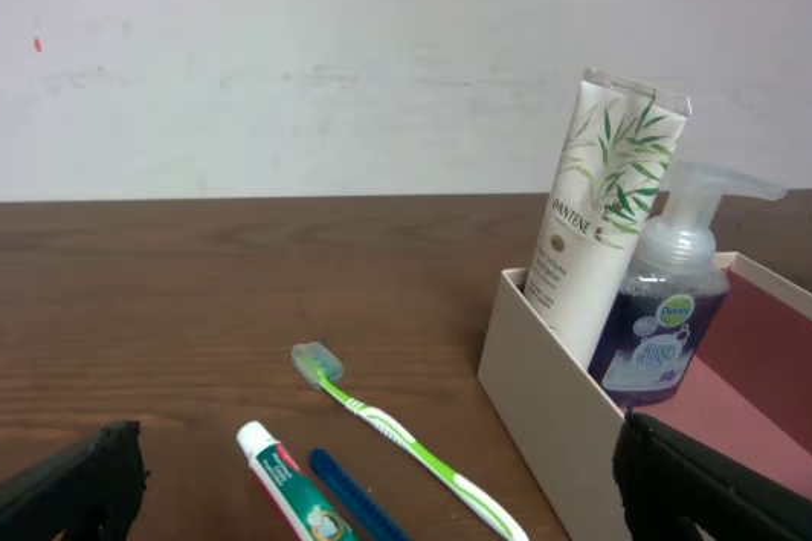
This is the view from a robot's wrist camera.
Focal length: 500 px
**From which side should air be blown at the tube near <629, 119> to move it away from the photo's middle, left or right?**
left

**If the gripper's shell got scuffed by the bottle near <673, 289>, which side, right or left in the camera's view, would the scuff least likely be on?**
left

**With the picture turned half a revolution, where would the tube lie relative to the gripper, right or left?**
left

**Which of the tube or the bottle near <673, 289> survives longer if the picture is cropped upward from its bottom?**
the tube

